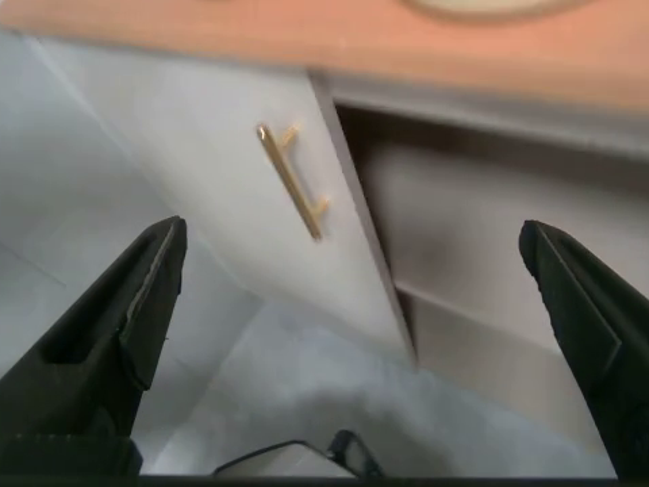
The camera is separated from the point at x=445, y=142 by 26.4in.
Along the camera's viewing axis, the point at x=342, y=311 is 29.3in out.
A straight line from the point at x=342, y=311 to the point at x=445, y=142 would be 12.5in long.
As the crow flies, the point at x=569, y=217 to the point at x=125, y=53 is 20.9in.
In this image, the depth of the point at x=569, y=217 is roughly 21.8in.
distance from the point at x=235, y=338 to the point at x=233, y=351 is roughly 1.2in
